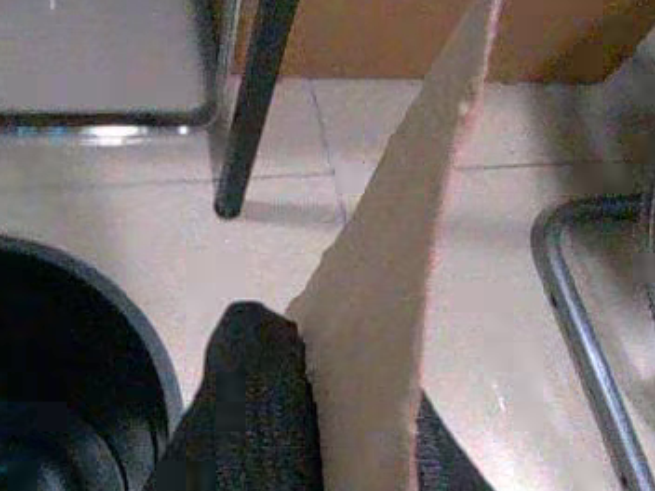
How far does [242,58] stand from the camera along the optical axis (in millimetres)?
824

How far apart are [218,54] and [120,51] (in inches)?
5.89

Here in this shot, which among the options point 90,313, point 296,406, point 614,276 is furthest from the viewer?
point 614,276

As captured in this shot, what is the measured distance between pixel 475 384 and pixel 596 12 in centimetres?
45.5

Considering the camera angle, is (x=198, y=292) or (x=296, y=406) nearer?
(x=296, y=406)

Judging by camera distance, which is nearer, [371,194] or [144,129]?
[371,194]

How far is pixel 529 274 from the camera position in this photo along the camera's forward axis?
0.877 metres

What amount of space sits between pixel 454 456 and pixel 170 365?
0.382 meters

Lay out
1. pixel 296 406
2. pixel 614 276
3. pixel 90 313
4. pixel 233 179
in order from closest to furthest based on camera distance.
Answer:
pixel 296 406
pixel 90 313
pixel 233 179
pixel 614 276

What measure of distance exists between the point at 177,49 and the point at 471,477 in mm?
892

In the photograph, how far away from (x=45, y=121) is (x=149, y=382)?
0.444 m

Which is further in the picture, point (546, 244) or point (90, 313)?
point (546, 244)

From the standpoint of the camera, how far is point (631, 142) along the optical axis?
101.7cm

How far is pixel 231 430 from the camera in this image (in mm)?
66

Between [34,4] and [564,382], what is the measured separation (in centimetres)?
74.4

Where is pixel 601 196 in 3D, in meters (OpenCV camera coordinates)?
(0.323, -0.057, 0.931)

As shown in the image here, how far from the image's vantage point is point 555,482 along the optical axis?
765mm

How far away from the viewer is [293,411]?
7.0 cm

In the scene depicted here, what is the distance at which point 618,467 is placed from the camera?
30.88 inches

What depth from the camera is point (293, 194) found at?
33.26 inches

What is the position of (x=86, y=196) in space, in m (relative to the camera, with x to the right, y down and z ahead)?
(-0.256, -0.052, 0.779)

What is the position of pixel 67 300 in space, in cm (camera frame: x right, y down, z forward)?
(-17.2, 3.7, 48.2)

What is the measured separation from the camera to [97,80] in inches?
33.51
